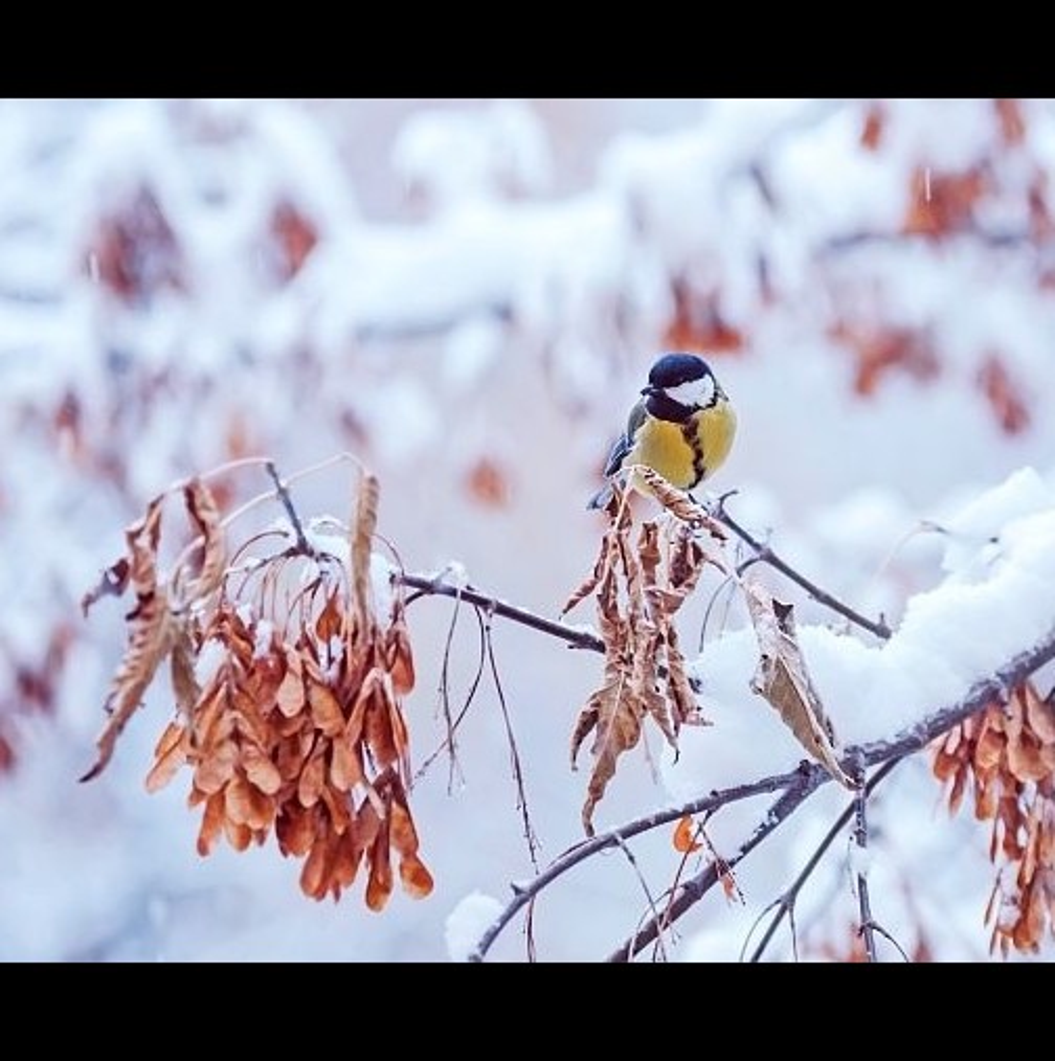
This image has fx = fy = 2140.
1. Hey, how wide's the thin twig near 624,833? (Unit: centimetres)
Close to 0.6 cm.
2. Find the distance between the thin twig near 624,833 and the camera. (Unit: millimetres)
It's 1077 mm away.
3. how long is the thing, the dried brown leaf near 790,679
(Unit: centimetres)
It's 10.9 cm long.
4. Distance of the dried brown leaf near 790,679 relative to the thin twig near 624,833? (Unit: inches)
About 5.0 in.
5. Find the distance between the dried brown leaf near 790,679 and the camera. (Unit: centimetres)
Depth: 101.5 cm.
